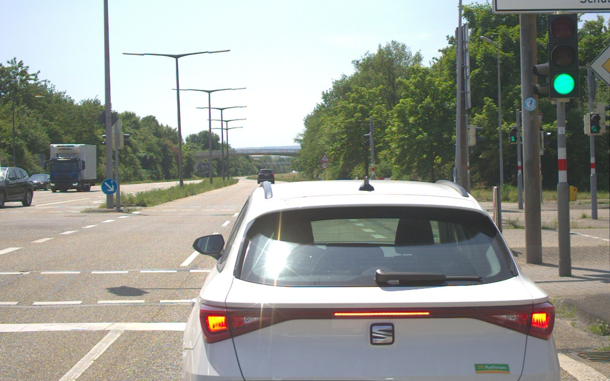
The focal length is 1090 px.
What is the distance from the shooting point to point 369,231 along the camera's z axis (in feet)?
15.6

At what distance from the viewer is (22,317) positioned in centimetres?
1123

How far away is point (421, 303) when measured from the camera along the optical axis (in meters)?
4.30

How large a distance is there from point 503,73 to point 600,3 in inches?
1763

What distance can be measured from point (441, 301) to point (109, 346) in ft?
17.8

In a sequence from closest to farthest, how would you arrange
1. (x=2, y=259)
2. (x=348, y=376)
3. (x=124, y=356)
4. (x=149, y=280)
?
(x=348, y=376)
(x=124, y=356)
(x=149, y=280)
(x=2, y=259)

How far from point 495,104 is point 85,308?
4878 centimetres

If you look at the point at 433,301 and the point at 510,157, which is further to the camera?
the point at 510,157

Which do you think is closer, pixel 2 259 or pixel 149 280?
pixel 149 280

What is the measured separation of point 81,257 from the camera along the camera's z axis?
1878 cm

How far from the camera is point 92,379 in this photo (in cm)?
791

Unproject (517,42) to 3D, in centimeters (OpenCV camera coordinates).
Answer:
(1193, -795, 6050)

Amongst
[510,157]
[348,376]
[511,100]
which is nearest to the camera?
[348,376]

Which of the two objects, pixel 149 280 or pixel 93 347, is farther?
pixel 149 280

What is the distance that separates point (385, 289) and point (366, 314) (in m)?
0.17

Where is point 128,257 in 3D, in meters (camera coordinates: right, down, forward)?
(-2.98, 1.20, 18.62)

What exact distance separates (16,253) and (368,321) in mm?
16139

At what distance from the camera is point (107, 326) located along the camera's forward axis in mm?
10482

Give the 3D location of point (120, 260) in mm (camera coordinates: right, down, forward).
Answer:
(-3002, 1210, 17948)

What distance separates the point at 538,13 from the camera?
1631 cm

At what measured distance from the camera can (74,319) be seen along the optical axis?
1096 cm

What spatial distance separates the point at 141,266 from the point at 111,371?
864 centimetres

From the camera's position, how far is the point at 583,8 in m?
16.4
